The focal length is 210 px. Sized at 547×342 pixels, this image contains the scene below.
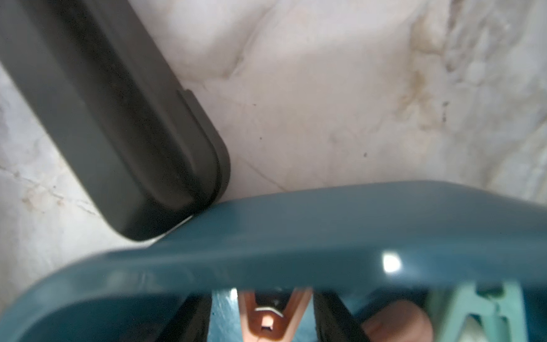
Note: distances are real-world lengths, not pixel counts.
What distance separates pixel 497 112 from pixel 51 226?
21.8cm

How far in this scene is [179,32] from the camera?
0.09 meters

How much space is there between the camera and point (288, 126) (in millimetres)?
88

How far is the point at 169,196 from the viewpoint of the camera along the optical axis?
6.1cm

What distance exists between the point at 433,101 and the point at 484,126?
20 millimetres

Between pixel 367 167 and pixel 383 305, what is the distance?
0.190 ft

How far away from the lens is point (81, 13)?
6.2cm

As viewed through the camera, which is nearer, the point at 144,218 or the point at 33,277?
the point at 144,218

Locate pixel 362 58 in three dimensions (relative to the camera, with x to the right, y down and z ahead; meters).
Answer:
(0.033, -0.039, 0.081)

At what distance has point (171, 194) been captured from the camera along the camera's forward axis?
0.204 ft

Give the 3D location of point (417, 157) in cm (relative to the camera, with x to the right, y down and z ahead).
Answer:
(5.6, -0.5, 8.5)

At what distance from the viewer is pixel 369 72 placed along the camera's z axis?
3.20 inches

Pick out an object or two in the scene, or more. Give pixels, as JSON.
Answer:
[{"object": "peach clothespin", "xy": [272, 321]}, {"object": "dark teal tray", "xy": [291, 230]}]

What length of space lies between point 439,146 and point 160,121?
0.10 m

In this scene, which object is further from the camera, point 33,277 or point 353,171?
point 33,277

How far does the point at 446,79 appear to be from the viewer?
79mm

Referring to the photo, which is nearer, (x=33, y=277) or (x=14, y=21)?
(x=14, y=21)

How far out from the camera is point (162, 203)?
5.9 cm
